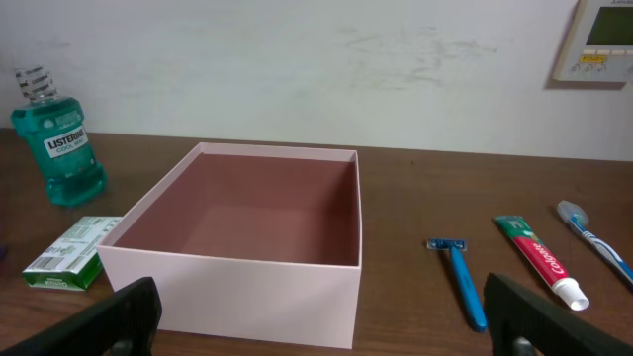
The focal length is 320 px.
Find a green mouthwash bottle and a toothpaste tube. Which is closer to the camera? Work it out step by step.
Green mouthwash bottle: pixel (46, 120), depth ≈ 38.5 cm
Toothpaste tube: pixel (564, 285), depth ≈ 29.8 cm
Depths: 29.8 < 38.5
Answer: toothpaste tube
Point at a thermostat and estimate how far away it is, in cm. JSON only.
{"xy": [596, 54], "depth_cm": 49.5}
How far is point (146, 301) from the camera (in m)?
0.09
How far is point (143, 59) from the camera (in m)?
0.59
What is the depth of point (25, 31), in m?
0.59
